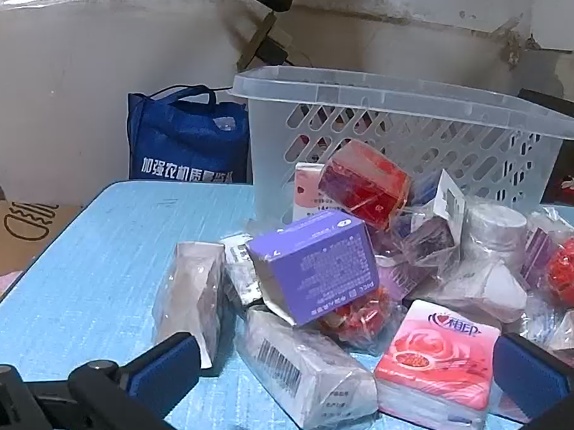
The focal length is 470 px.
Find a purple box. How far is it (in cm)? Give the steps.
Pixel: (317, 266)
Endpoints: (262, 288), (371, 244)
Apparent size = sqrt((371 - 262)^2 + (288 - 244)^2) = 118 px
Physical size: about 6.0 cm
Distance = focal length * physical size / apparent size = 470 * 6.0 / 118 = 23.9 cm
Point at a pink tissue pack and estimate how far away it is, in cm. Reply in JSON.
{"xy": [436, 366], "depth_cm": 20.9}
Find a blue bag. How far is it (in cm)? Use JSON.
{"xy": [187, 145], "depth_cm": 87.4}
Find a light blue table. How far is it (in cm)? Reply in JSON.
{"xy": [96, 275], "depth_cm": 29.7}
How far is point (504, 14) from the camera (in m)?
1.24
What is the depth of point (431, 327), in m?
0.23
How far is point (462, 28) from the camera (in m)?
1.20
